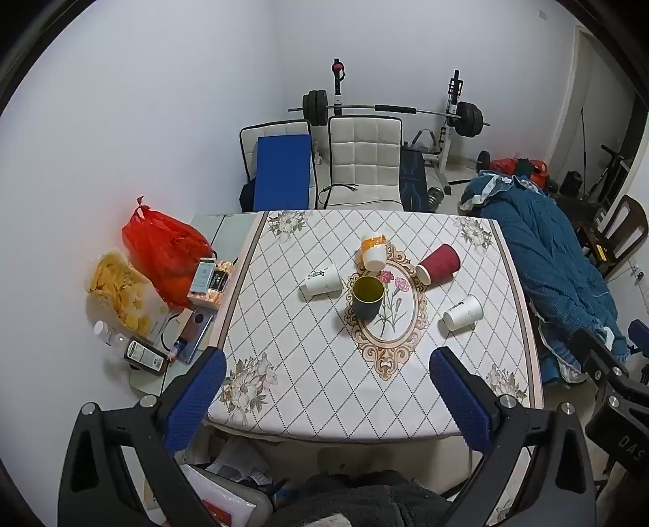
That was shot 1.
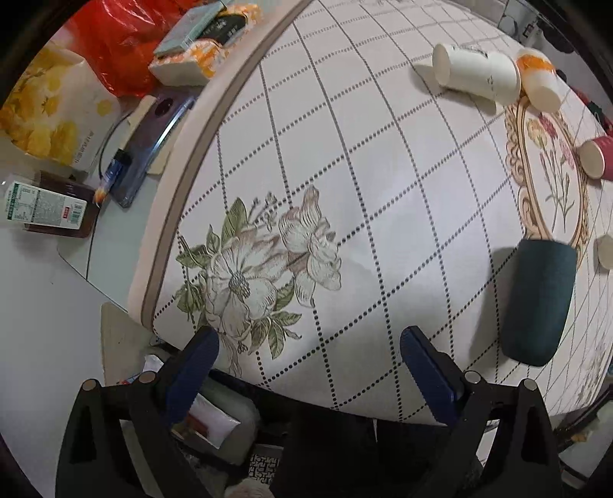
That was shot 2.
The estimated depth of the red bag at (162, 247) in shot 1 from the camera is 576 mm.
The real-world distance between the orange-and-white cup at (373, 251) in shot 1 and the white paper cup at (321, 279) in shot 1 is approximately 156 mm.
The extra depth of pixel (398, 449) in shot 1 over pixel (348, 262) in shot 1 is 225 mm.
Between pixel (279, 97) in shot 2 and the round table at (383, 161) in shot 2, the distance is 123 mm.
